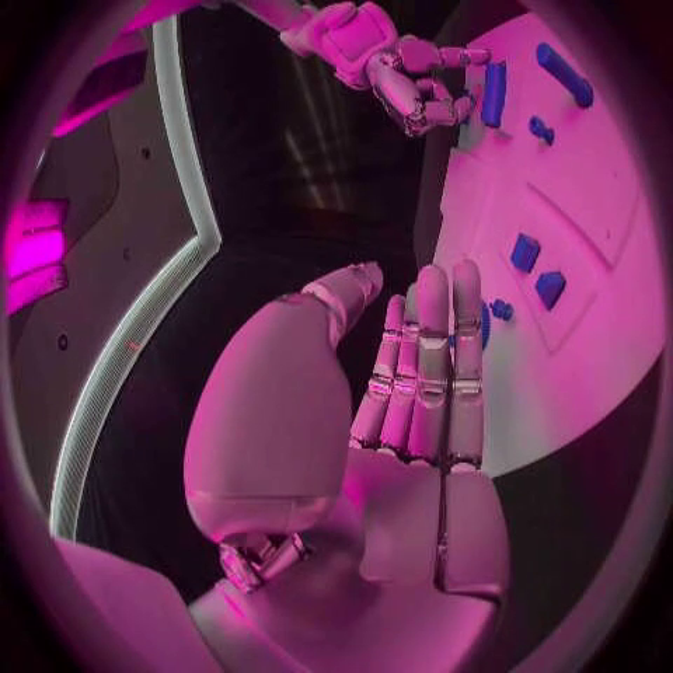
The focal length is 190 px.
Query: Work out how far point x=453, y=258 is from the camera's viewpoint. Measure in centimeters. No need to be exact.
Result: I'd say 22 cm.
